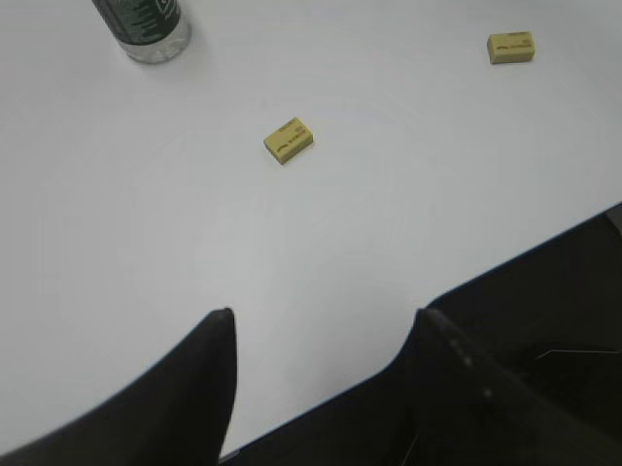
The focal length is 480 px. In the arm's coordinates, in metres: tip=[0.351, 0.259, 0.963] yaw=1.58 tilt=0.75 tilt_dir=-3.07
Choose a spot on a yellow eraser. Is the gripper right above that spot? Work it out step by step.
Yellow eraser: pixel (294, 136)
Spot straight below the gripper: (332, 388)
Offset right in the picture ≈ -0.027 m
Offset up in the picture ≈ 0.176 m
Picture right, in the arm's axes = (cos(yaw), sin(yaw)) = (cos(1.58), sin(1.58)) = (-0.009, 1.000)
Picture up, in the arm's axes = (-sin(yaw), cos(yaw)) = (-1.000, -0.009)
Move = offset right × picture right + offset up × picture up = -0.027 × (-0.009, 1.000) + 0.176 × (-1.000, -0.009) = (-0.176, -0.029) m
New position = tip + move = (0.351, 0.259) + (-0.176, -0.029) = (0.175, 0.230) m
Distance to move = √((-0.176)² + (-0.029)²) = 0.178 m
Lined up (within 0.02 m)? 0.178 ≥ 0.02, so no
